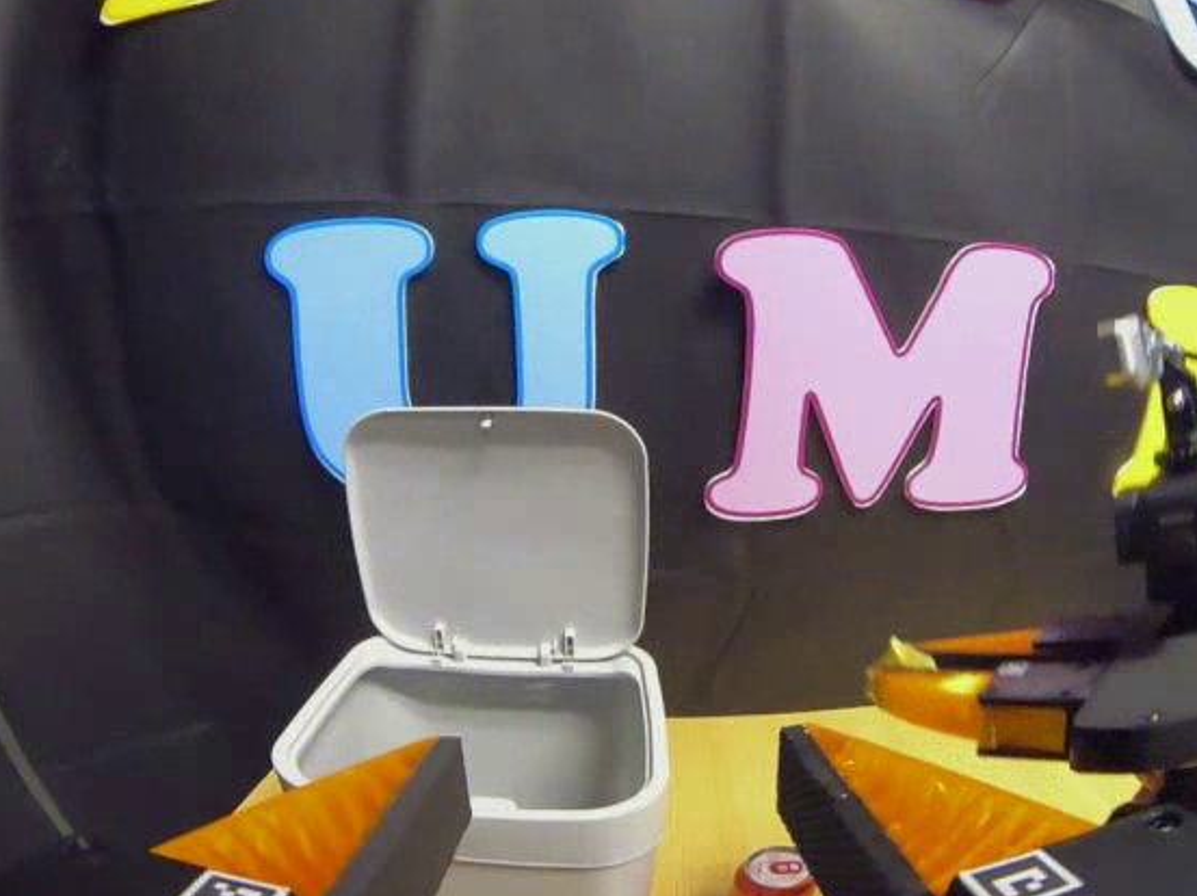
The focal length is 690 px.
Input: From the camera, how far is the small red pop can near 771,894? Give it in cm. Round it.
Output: 37 centimeters.
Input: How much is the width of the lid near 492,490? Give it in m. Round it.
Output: 0.20 meters.
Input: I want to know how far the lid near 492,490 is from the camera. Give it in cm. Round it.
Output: 44 centimeters.
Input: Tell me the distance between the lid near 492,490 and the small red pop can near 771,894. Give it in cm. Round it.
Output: 40 centimeters.
